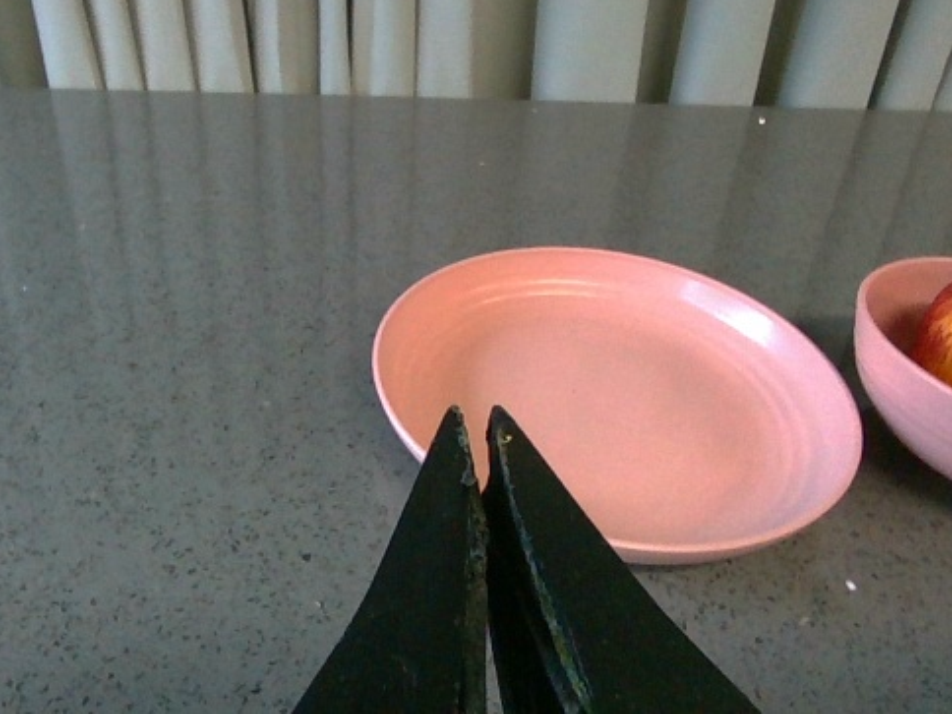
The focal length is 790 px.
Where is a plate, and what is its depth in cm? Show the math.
Pixel: (693, 419)
Edge pixels: (405, 291), (837, 501)
Apparent size = √((837 − 405)² + (501 − 291)²) = 480 px
Actual size ≈ 19.1 cm
Distance from the camera = focal length × actual size / apparent size = 790 × 19.1 / 480 = 31.4 cm
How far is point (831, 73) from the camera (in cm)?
69.0
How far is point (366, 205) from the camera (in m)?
0.521
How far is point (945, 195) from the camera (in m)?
0.551
